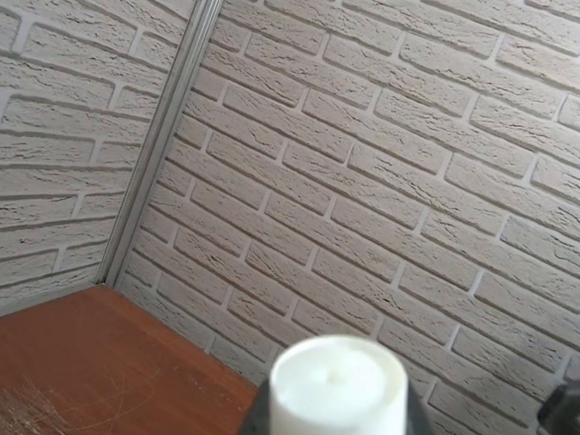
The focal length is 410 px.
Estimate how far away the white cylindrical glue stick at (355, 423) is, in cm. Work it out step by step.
Real size ≈ 2.3 cm
Endpoints: (269, 422), (405, 425)
Apparent size = √((405 − 269)² + (425 − 422)²) = 136 px
Distance from the camera = focal length × real size ÷ apparent size = 410 × 2.3 ÷ 136 = 6.9 cm
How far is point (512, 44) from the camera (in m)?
0.625
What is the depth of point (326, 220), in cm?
70.7
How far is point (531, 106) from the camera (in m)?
0.619
